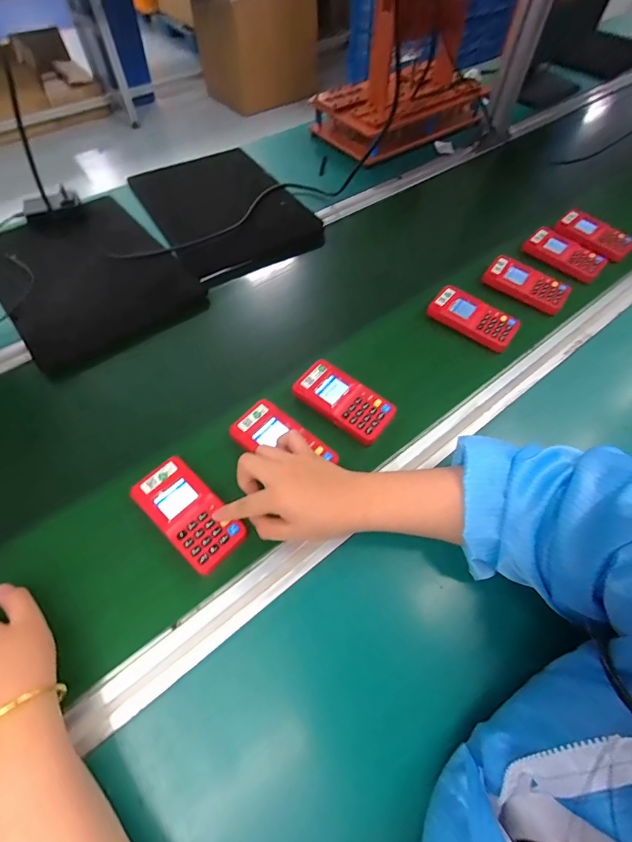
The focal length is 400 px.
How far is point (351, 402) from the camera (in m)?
0.49
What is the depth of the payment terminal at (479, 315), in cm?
59.1
